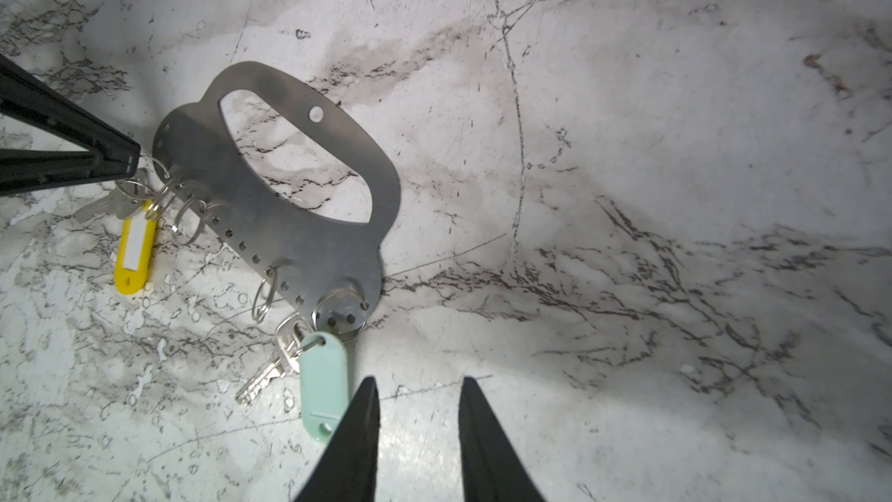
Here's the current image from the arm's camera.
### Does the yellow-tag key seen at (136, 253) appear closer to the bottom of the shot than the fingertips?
No.

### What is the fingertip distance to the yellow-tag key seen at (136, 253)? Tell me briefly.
The yellow-tag key seen at (136, 253) is located 17.0 centimeters from the end effector's fingertips.

